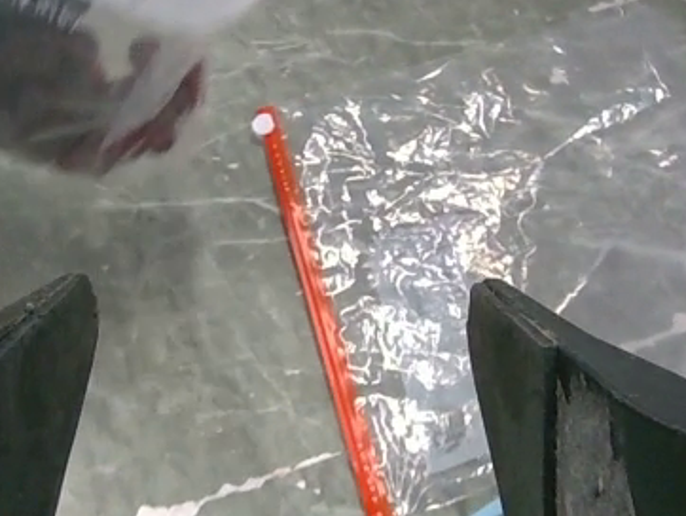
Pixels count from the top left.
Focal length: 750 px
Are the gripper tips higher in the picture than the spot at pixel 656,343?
Yes.
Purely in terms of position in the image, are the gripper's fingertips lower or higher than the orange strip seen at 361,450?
Higher.
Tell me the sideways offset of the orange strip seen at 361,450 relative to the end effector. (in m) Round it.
0.03 m right.
